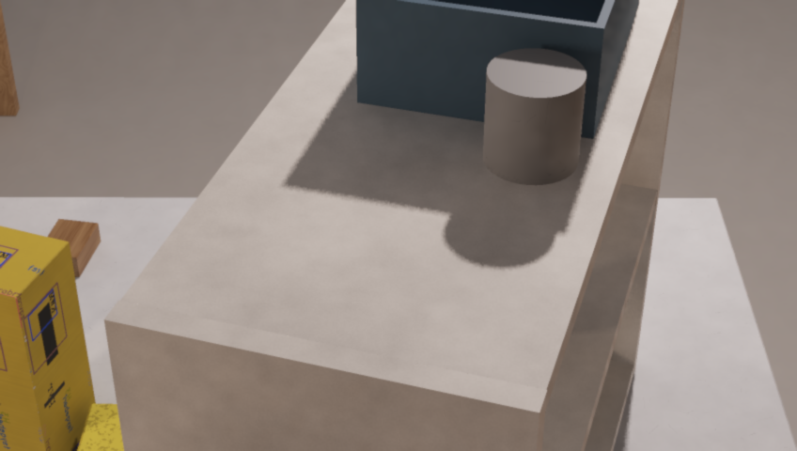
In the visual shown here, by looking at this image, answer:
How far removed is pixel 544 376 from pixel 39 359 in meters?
0.537

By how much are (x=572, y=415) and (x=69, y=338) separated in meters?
0.427

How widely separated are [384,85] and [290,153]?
78mm

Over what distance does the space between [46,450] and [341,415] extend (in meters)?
0.507

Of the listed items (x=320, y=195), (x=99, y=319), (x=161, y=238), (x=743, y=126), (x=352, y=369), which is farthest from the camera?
(x=743, y=126)

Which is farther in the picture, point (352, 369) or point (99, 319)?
point (99, 319)

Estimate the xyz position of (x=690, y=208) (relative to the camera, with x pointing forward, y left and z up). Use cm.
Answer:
(146.0, -30.1, 1.8)

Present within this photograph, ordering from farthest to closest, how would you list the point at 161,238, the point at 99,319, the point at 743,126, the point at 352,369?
the point at 743,126
the point at 161,238
the point at 99,319
the point at 352,369

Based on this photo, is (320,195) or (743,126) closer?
(320,195)

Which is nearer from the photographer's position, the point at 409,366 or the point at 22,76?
the point at 409,366

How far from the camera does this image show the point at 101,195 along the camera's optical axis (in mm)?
2823

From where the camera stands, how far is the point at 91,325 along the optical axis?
1.305 metres

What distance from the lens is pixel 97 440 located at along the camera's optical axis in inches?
44.59

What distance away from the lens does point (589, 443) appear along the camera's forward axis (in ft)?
3.804

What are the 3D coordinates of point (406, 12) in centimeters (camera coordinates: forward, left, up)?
(83.2, -0.5, 12.5)

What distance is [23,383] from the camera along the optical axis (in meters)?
1.086

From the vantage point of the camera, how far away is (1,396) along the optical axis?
1105 mm

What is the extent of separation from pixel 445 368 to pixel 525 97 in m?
0.174

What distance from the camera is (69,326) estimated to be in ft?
3.670

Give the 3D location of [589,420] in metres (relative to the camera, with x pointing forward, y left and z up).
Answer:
(0.917, -0.124, -0.126)

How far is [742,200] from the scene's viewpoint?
2.815 meters

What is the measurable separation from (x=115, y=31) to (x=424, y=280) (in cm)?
278.0

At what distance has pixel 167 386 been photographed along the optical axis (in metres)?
0.720
